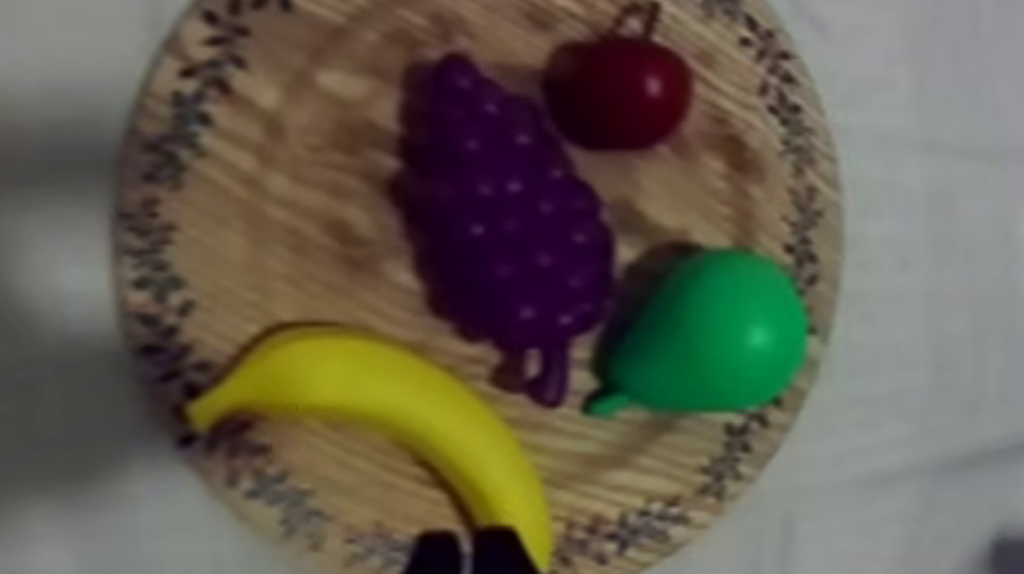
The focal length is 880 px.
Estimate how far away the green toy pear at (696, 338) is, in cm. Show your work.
Real size ≈ 6.7 cm
Endpoints: (695, 249), (698, 412)
Size in the image = sqrt((698 - 695)^2 + (412 - 249)^2) = 163 px
Distance from the camera = focal length * real size / size in the image = 880 * 6.7 / 163 = 36.2 cm
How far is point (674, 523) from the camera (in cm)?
38.6
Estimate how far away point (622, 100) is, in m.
0.336
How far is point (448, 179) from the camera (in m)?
0.319
